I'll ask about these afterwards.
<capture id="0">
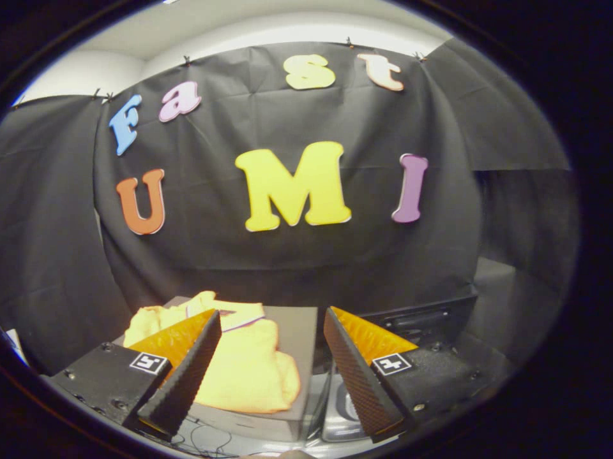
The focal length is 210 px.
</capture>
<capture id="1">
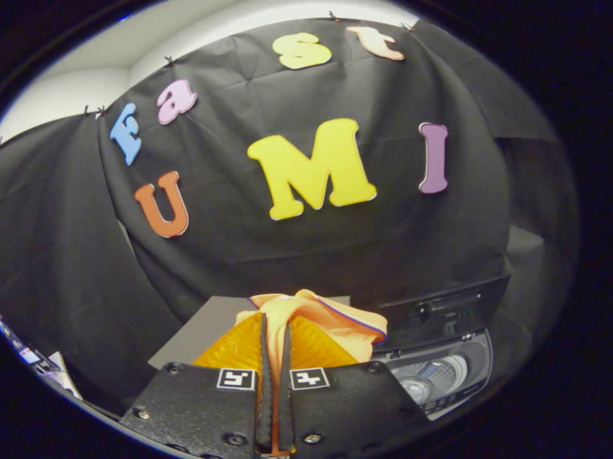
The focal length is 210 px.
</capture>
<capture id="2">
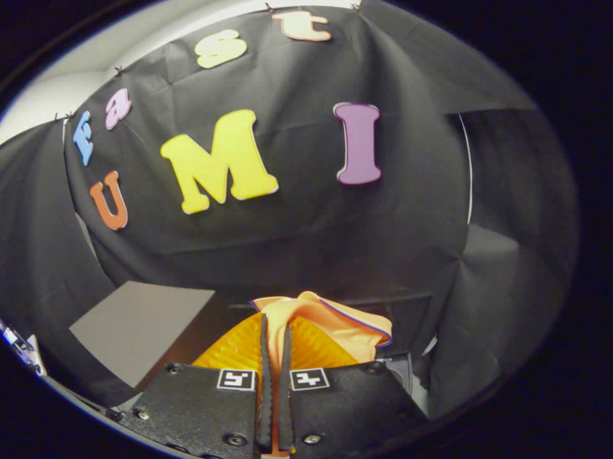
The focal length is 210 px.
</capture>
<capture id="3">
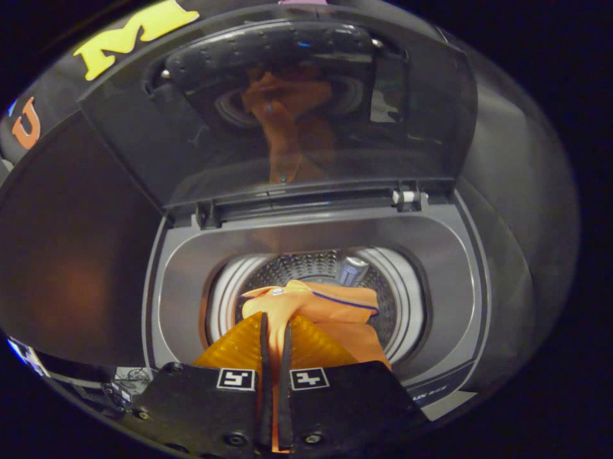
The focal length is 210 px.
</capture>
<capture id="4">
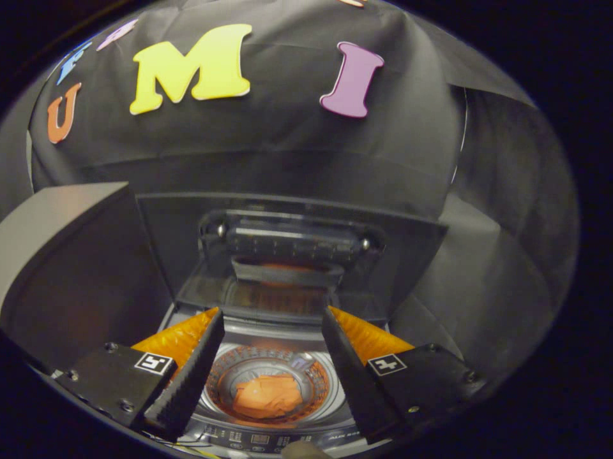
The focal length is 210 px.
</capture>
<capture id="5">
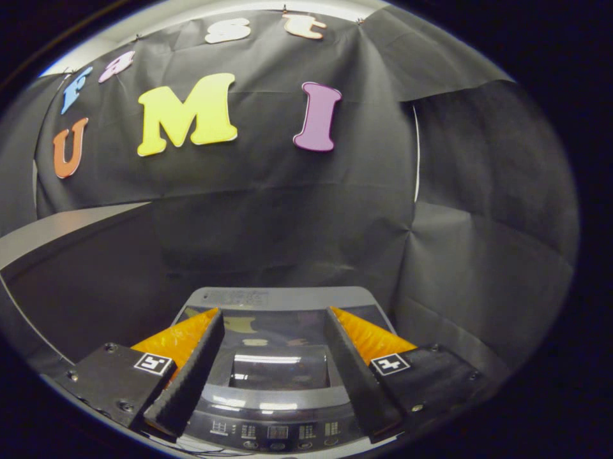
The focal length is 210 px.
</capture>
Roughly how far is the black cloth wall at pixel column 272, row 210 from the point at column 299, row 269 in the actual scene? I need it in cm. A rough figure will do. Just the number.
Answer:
18
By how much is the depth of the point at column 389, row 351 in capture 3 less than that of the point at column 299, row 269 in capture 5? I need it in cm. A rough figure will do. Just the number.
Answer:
30
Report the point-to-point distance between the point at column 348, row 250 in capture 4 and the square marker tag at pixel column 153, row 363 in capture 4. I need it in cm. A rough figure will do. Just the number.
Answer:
20
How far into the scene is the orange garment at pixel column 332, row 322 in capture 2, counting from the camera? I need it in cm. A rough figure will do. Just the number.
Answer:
15
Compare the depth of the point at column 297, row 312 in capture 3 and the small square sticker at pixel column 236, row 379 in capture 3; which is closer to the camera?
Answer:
small square sticker at pixel column 236, row 379 in capture 3
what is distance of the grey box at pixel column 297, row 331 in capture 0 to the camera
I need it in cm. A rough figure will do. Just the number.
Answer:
34
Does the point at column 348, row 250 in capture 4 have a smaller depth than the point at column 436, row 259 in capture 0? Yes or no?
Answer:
yes
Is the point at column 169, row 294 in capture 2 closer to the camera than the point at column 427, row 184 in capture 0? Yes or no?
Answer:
yes
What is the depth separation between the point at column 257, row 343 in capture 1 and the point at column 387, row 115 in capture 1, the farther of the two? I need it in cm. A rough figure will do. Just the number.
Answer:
41
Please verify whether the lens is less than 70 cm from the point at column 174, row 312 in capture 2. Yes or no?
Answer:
yes
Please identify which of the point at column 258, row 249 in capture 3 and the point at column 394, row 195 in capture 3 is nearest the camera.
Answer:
point at column 394, row 195 in capture 3
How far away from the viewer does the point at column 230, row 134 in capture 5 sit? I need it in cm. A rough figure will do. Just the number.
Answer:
36
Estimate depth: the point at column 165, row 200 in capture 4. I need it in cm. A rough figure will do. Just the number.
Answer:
17
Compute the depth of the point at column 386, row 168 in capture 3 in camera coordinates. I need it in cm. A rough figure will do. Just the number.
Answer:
19
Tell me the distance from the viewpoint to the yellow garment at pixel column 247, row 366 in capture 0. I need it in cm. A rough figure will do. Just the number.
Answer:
20
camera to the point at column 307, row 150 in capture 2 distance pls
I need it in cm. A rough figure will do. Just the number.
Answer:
53
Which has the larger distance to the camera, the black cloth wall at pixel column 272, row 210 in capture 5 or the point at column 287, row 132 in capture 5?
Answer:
black cloth wall at pixel column 272, row 210 in capture 5
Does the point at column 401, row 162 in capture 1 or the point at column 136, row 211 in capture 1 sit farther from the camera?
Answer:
point at column 136, row 211 in capture 1
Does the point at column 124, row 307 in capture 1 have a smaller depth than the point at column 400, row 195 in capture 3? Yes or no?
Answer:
no
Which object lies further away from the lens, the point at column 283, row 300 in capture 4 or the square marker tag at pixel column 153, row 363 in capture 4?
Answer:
point at column 283, row 300 in capture 4
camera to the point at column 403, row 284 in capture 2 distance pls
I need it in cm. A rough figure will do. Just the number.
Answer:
69
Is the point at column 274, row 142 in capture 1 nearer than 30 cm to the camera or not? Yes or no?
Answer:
no
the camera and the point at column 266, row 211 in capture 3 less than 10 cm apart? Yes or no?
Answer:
no
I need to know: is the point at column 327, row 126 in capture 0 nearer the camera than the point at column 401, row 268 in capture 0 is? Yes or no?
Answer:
yes
